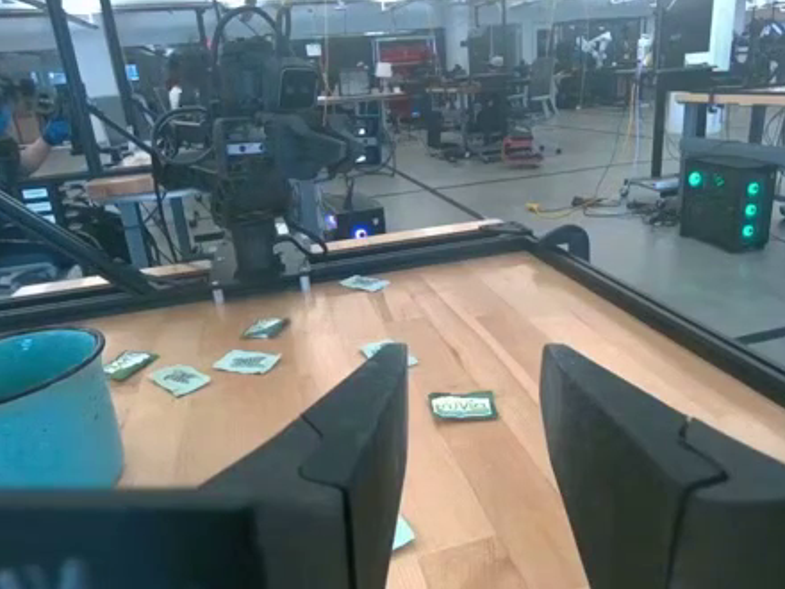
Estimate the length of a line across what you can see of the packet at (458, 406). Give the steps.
Physical size ~ 4.8 cm
Edges: (430, 406), (495, 406)
Size in pixels = 495 - 430 = 65 px
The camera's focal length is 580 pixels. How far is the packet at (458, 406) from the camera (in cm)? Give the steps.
Distance from the camera = focal length * physical size / size in pixels = 580 * 4.8 / 65 = 42.8 cm
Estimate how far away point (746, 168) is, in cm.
306.5
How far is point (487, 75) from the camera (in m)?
4.752
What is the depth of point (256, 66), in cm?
58.0
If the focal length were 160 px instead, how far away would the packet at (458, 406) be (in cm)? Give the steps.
Distance from the camera = focal length * physical size / size in pixels = 160 * 4.8 / 65 = 11.8 cm
